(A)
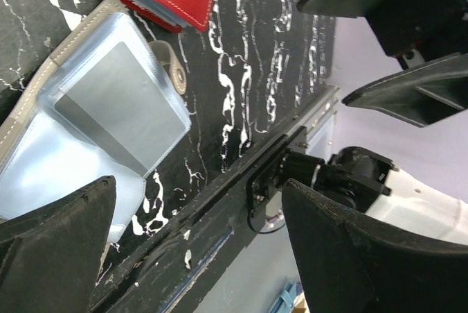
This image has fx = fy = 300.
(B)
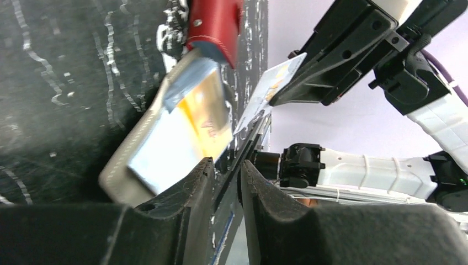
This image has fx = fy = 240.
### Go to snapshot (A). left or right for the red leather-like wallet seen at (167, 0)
Left.

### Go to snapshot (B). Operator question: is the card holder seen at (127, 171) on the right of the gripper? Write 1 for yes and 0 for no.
0

